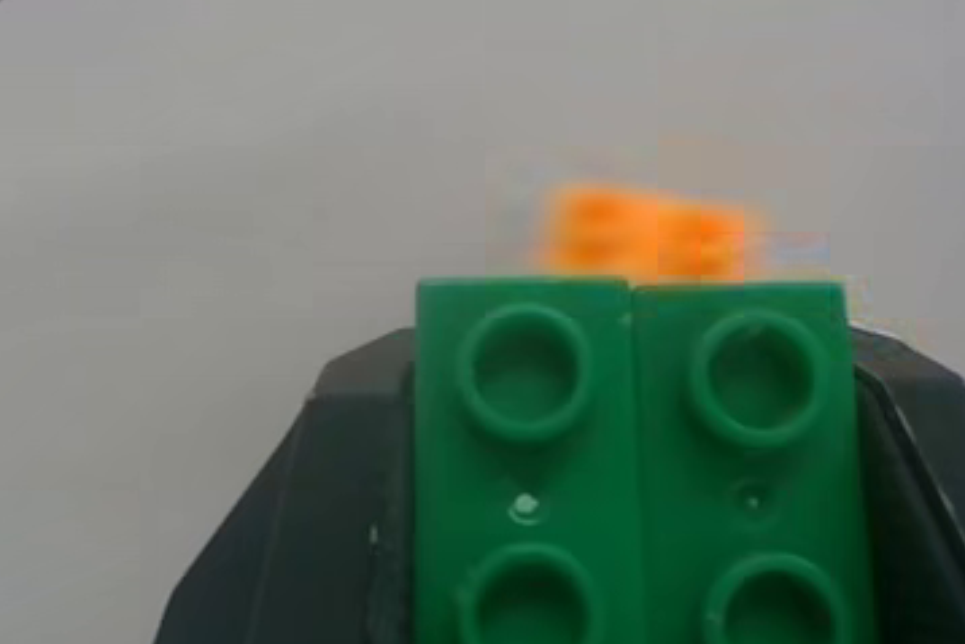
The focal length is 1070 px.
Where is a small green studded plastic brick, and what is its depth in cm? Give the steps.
Location: (529, 639)
Opposite edges: (416, 510), (640, 510)
Apparent size = 640 - 416 = 224 px
True size: about 1.6 cm
Depth = focal length * true size / apparent size = 1070 * 1.6 / 224 = 7.6 cm
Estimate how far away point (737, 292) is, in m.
0.077
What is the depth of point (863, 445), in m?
0.075
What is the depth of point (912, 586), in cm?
6.6
